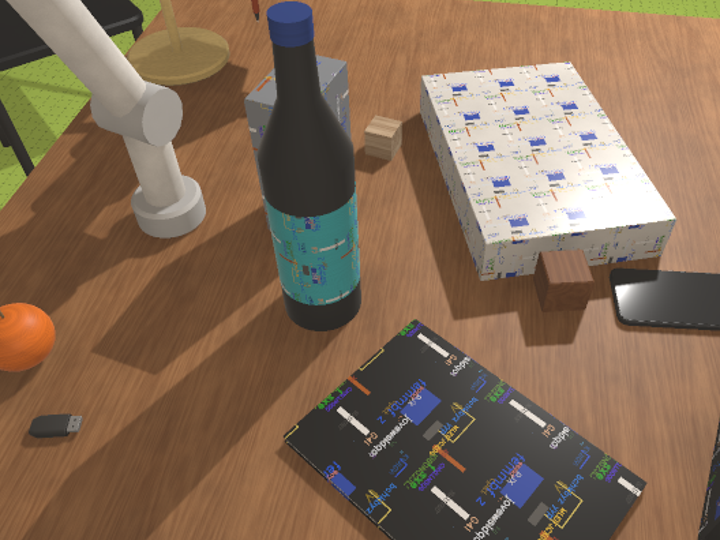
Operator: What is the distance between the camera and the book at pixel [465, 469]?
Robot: In camera coordinates, the book at pixel [465, 469] has a depth of 53.2 cm.
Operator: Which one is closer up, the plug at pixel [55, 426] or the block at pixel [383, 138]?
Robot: The nearer to the camera, of the plug at pixel [55, 426] and the block at pixel [383, 138], is the plug.
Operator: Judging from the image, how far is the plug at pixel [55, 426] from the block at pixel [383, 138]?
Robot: The estimated distance from the block at pixel [383, 138] to the plug at pixel [55, 426] is 45.7 cm.
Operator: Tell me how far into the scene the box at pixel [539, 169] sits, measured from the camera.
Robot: Looking through the camera, the box at pixel [539, 169] is about 70.8 cm away.
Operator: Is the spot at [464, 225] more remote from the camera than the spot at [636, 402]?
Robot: Yes
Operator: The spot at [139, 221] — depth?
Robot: The range from the camera to the spot at [139, 221] is 72.6 cm.
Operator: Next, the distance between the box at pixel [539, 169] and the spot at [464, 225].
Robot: Measured in 3D, the distance from the box at pixel [539, 169] to the spot at [464, 225] is 10.1 cm.
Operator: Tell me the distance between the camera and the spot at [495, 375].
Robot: The depth at the spot at [495, 375] is 59.1 cm.
